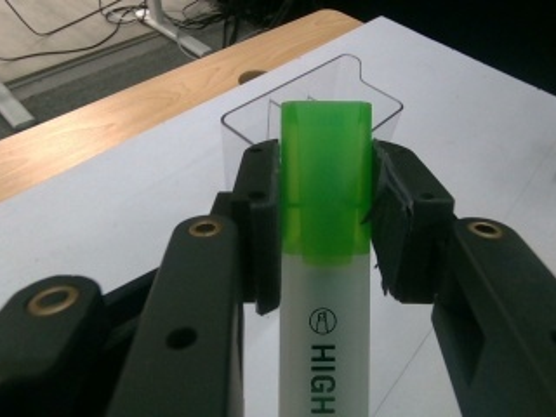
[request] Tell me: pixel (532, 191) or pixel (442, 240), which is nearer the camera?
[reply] Pixel (442, 240).
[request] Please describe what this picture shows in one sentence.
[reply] A dark gripper holds a highlighter with a green cap and a pale body above a white surface on a wooden table, with a clear plastic container behind it and cables on the floor in the background.
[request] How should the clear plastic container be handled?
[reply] Hold it gently by its sides so that the thin plastic doesn't crack or get scratched.
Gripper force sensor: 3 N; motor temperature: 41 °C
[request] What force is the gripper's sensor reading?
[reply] The gripper's force sensor reads 3 N.
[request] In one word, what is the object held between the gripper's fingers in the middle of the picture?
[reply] Highlighter
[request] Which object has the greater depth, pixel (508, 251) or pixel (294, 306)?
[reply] Pixel (294, 306).
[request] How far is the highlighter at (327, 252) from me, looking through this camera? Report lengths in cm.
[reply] 9.0 centimeters.
